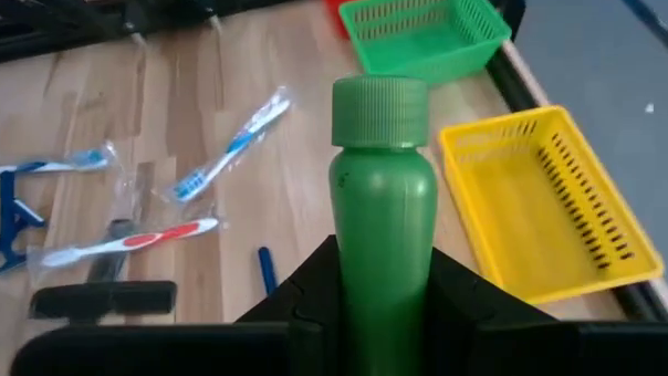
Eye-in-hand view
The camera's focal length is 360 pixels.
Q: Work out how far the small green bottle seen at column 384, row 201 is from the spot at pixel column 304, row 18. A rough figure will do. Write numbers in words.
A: four hundred seventy-four millimetres
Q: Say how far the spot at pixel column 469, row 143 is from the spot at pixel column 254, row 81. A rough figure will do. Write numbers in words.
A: two hundred sixty-four millimetres
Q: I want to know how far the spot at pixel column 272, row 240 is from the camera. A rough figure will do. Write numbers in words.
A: three hundred thirty-six millimetres
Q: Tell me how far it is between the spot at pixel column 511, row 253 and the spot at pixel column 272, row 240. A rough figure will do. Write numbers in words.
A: two hundred thirteen millimetres
